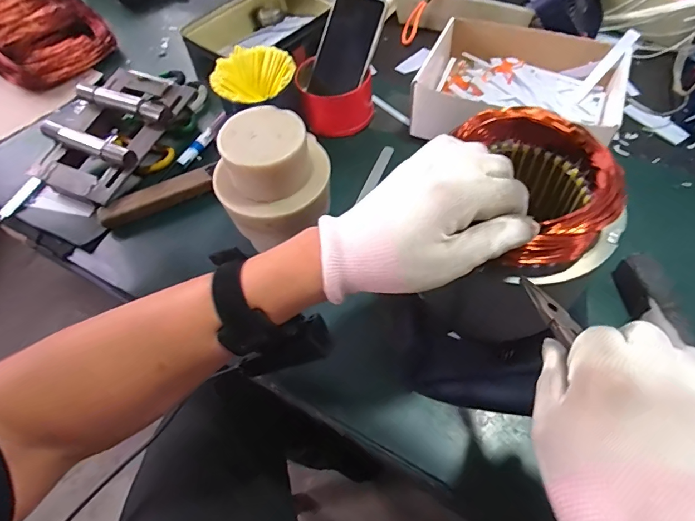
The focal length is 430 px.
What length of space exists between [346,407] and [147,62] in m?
0.696

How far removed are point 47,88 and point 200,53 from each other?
10.57 inches

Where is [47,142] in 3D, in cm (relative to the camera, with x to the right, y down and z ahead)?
(-39.2, -15.4, 57.8)

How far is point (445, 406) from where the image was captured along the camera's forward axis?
393 millimetres

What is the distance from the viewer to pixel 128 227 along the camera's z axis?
540mm

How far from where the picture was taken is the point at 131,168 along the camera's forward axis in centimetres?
54.8

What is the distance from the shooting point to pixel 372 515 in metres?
1.012

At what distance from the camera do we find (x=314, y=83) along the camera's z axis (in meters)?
0.604

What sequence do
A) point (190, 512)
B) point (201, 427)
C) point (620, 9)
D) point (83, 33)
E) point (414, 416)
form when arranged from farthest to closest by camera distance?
point (83, 33), point (620, 9), point (201, 427), point (190, 512), point (414, 416)

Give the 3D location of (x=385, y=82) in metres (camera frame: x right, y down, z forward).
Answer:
(0.060, -0.281, 0.672)

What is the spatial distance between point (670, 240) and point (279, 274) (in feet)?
1.502

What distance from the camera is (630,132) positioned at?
1.854ft

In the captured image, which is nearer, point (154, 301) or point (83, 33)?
point (154, 301)

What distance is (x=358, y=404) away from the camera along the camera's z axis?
400mm

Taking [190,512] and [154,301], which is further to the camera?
[190,512]

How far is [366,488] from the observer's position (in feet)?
3.415

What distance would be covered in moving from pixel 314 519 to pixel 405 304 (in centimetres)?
84.3

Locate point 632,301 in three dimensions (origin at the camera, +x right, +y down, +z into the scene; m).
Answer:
(0.290, 0.042, 0.420)

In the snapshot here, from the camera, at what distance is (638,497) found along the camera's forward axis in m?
0.166

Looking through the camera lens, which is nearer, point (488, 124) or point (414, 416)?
point (488, 124)

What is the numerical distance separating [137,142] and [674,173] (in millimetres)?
690

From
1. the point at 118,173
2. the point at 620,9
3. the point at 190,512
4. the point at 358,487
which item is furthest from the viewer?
the point at 358,487

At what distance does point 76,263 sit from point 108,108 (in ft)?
0.733
